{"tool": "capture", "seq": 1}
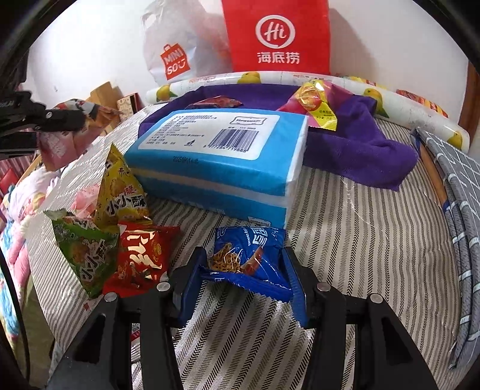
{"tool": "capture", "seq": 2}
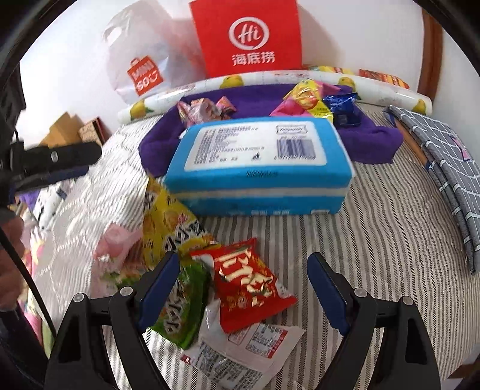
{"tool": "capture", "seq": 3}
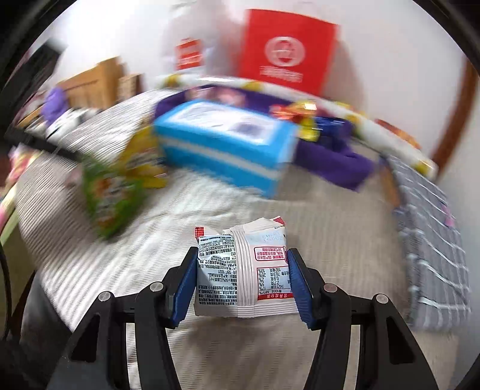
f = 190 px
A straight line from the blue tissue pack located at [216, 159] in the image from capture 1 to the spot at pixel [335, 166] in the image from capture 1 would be 12.3 cm long.
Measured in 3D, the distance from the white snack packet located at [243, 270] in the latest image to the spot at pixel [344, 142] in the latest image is 27.6 cm.
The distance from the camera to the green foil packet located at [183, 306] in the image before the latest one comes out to 12.0 cm.
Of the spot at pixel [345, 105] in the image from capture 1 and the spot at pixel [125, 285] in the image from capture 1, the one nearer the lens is the spot at pixel [125, 285] in the image from capture 1.
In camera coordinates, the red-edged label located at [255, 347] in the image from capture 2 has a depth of 9.5 cm.
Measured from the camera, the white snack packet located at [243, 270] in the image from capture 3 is 10.0 cm away.
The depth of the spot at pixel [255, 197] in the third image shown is 20.0 cm.
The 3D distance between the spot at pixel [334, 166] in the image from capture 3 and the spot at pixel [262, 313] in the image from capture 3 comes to 20.9 cm.
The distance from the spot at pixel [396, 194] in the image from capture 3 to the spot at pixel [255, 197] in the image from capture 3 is 23.5 cm.
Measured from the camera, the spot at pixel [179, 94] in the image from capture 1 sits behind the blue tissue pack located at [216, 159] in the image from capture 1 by 28.2 cm.
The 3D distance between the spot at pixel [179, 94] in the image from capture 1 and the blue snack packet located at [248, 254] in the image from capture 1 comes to 45.6 cm.
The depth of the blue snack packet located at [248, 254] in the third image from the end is 10.7 cm.
